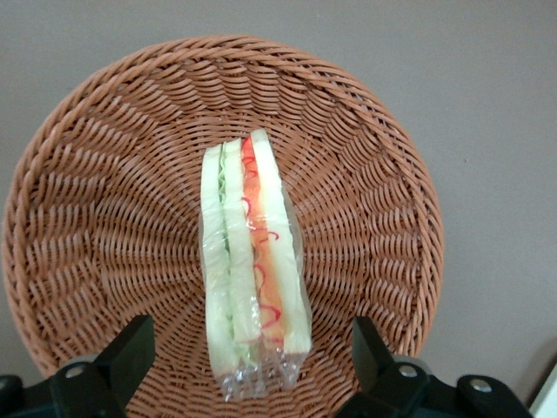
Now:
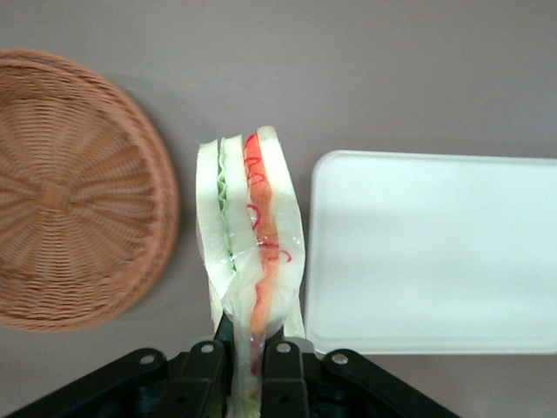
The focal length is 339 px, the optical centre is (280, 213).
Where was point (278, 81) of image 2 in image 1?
out of view
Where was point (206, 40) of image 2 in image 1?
[512, 142]
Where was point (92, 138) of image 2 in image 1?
[320, 201]
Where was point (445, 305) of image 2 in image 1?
out of view
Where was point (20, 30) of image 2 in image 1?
[297, 29]
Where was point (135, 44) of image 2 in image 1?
[426, 107]
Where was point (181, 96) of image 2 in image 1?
[448, 193]
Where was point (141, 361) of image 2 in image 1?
on the gripper
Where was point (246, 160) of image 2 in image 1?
moved
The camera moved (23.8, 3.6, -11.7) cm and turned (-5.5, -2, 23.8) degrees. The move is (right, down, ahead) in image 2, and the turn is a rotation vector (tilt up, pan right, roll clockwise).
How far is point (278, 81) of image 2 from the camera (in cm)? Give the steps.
Match in image 1: out of view, so can't triangulate
Depth by eye: about 38.9 cm
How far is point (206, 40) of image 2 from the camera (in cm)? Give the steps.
Match in image 1: (512, 142)
Lens distortion: small
Corrected for the turn = (512, 142) rotated by (5.5, 2, -23.8) degrees = (480, 9)
Disparity in x = 480 - 206 = 274 px
Pixels from centre = 480 - 280 = 200 px
Depth = (focal length * move right - pixels from centre * move ahead) / disparity = (339 * 23.8 - 200 * (-11.7)) / 274 = (8068.2 - (-2340)) / 274 = 10408.2 / 274 = 38.0 cm
